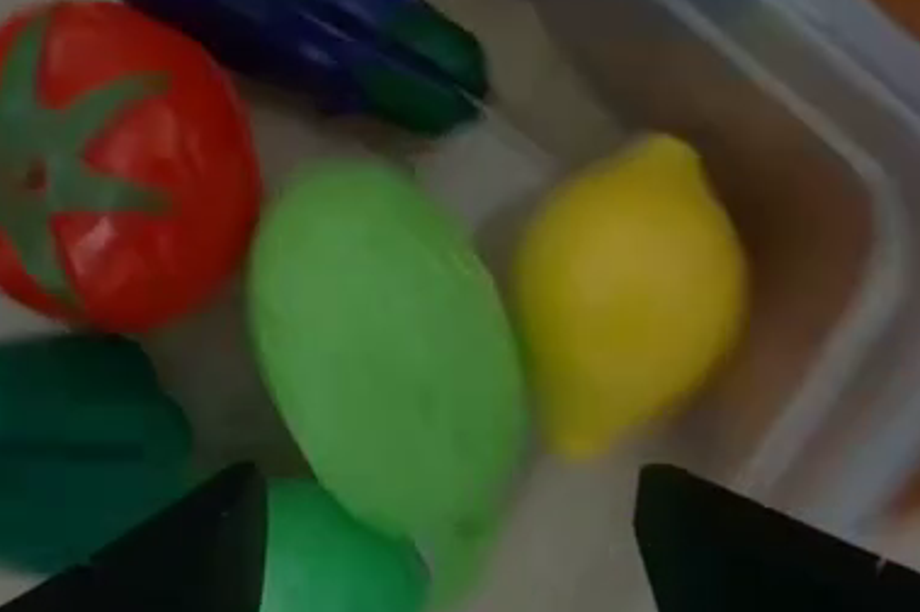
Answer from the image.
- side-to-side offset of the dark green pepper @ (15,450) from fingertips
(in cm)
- left 6.6 centimetres
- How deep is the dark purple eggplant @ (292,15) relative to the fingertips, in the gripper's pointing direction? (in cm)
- 4.8 centimetres
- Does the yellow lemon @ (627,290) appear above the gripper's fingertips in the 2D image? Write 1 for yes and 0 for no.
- 1
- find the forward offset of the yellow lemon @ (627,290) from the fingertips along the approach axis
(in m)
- 0.035 metres
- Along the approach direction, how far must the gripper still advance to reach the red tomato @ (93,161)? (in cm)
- 2.3 centimetres
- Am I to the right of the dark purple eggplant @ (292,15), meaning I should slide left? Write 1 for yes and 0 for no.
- 1
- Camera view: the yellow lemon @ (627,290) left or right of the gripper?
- right
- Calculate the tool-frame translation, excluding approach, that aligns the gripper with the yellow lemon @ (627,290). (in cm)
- right 3.2 centimetres, up 2.2 centimetres
